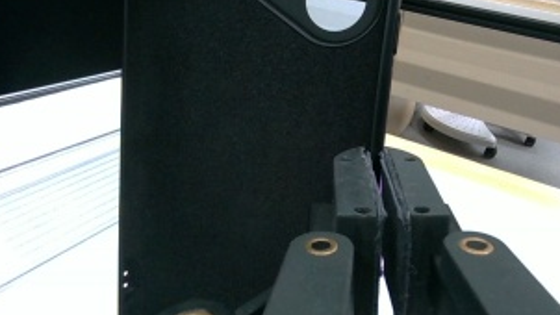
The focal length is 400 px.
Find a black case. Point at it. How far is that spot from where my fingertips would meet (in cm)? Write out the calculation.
Where the fingertips would meet: at (370, 180), depth ≈ 11.2 cm
Black case: at (256, 88), depth ≈ 13.4 cm
Ahead = object depth - fingertip depth = 13.4 - 11.2 = 2.2 cm
Right of the fingertips ≈ -3.6 cm
Down from the fingertips ≈ -2.9 cm
Distance = sqrt(ahead^2 + right^2 + down^2) = sqrt(2.2^2 + (-3.6)^2 + (-2.9)^2) = 5.1 cm
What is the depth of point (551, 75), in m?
1.29
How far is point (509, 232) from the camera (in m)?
0.35
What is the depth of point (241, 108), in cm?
13.6
